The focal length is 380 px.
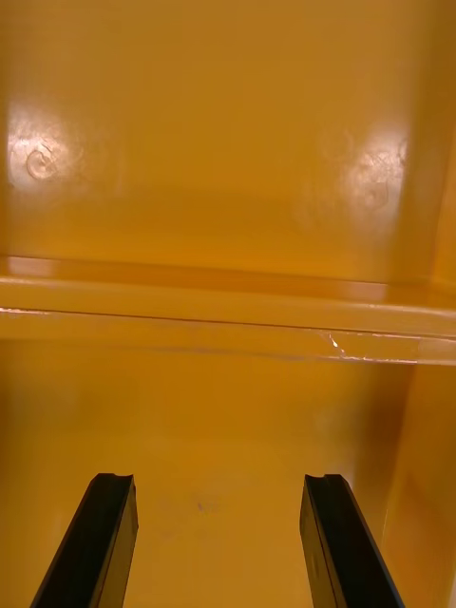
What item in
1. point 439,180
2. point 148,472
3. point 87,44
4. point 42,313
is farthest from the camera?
point 148,472

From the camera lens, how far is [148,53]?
21.9cm

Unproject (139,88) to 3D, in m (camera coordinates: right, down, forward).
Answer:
(-0.048, -0.128, 0.222)

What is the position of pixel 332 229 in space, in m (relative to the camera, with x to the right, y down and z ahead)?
(0.073, -0.048, 0.243)

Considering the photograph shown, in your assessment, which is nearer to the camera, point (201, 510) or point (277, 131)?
point (277, 131)

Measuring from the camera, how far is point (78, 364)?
24.8 cm

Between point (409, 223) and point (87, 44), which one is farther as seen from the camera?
point (409, 223)

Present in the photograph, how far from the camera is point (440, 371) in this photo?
246 millimetres

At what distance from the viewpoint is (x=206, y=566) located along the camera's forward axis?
11.02 inches

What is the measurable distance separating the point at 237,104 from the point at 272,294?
0.125 meters

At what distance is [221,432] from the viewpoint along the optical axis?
0.861ft

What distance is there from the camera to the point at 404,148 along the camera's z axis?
0.237m

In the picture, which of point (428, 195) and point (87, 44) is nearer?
point (87, 44)

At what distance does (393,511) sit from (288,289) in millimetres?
196

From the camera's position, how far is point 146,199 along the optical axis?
0.765 feet

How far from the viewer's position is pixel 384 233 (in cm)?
24.6

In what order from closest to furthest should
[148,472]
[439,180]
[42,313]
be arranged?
[42,313]
[439,180]
[148,472]

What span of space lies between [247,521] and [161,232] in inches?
8.56

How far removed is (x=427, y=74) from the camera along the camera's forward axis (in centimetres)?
23.0

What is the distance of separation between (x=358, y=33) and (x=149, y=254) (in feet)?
0.606

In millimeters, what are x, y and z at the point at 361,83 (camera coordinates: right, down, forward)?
(87, -136, 229)

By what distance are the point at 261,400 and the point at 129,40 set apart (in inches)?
9.44

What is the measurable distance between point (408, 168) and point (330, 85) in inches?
2.85
